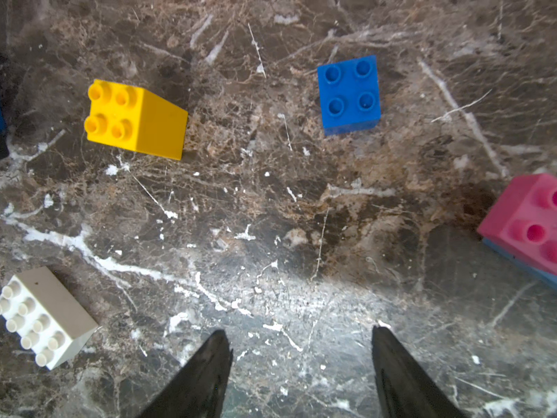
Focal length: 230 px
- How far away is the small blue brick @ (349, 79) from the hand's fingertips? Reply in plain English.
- Roughly 12.3 centimeters.
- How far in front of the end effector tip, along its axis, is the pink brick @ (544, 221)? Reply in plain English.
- Close to 2.6 centimeters.
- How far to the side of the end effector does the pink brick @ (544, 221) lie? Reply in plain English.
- 10.4 centimeters to the right, roughly.
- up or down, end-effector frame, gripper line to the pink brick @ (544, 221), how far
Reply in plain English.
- That's 3.8 centimeters up, gripper frame.
